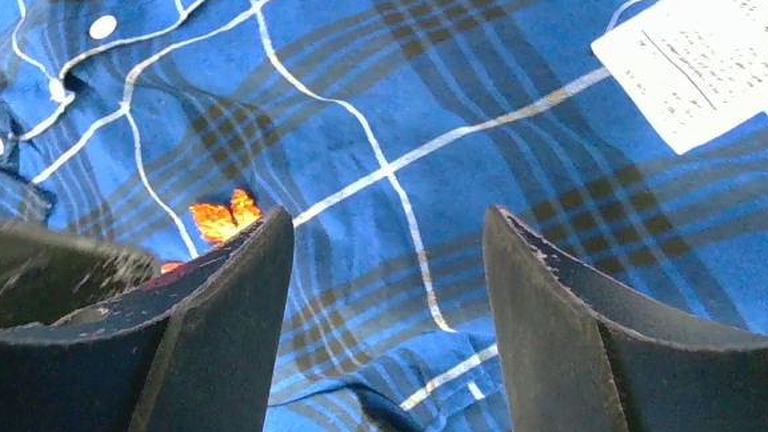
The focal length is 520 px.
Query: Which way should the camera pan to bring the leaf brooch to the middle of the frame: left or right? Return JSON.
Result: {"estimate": "left"}
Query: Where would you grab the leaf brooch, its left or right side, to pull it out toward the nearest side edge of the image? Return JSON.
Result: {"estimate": "left"}
